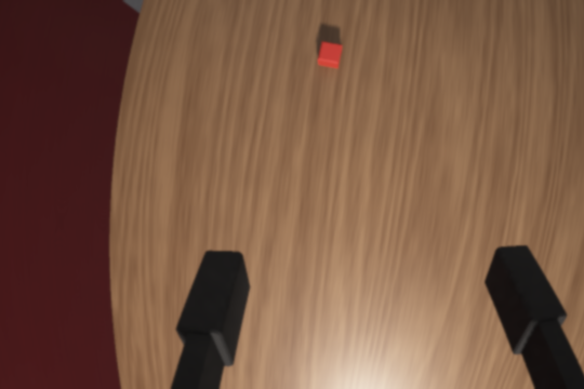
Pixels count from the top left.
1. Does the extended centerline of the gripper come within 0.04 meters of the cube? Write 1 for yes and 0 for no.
1
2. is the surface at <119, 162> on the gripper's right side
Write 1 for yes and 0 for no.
0
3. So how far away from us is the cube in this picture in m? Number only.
0.332
